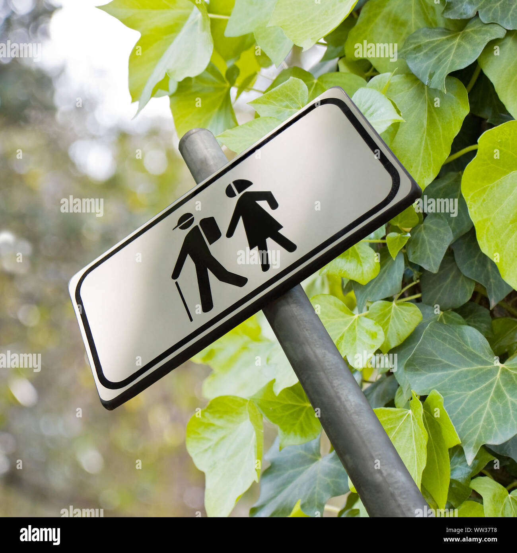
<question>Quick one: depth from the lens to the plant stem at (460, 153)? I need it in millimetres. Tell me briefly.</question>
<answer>It's roughly 607 mm from the lens.</answer>
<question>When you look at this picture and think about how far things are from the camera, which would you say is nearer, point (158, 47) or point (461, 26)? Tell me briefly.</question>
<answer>Point (461, 26) is closer.</answer>
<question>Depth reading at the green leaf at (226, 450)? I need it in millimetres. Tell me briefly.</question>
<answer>About 681 mm from the camera.</answer>
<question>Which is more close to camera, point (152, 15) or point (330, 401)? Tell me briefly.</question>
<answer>Point (330, 401) is in front.</answer>
